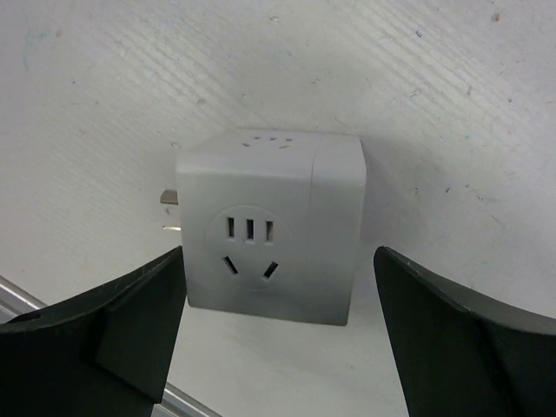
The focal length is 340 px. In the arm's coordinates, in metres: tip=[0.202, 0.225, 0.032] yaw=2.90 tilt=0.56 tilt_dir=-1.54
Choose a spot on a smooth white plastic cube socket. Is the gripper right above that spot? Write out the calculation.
Smooth white plastic cube socket: at (271, 200)
Spot straight below the gripper: (281, 255)
Offset right in the image ≈ 0.004 m
Offset up in the image ≈ 0.036 m
Image right, in the arm's axes = (cos(yaw), sin(yaw)) = (cos(2.90), sin(2.90)) = (-0.971, 0.239)
Image up, in the arm's axes = (-sin(yaw), cos(yaw)) = (-0.239, -0.971)
Move = offset right × image right + offset up × image up = 0.004 × (-0.971, 0.239) + 0.036 × (-0.239, -0.971) = (-0.012, -0.034) m
New position = tip + move = (0.202, 0.225) + (-0.012, -0.034) = (0.190, 0.191) m
Length of the move = √((-0.012)² + (-0.034)²) = 0.036 m
Lined up (within 0.02 m)? 0.036 ≥ 0.02, so no
